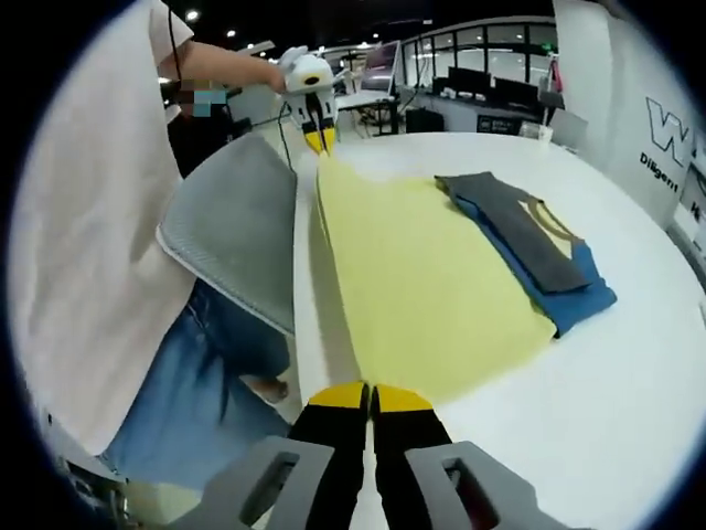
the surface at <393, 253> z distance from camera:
28.6 cm
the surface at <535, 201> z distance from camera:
35.3 cm
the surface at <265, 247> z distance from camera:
28.7 cm
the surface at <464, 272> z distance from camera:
25.8 cm
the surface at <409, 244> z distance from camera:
29.6 cm
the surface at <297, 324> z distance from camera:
24.3 cm
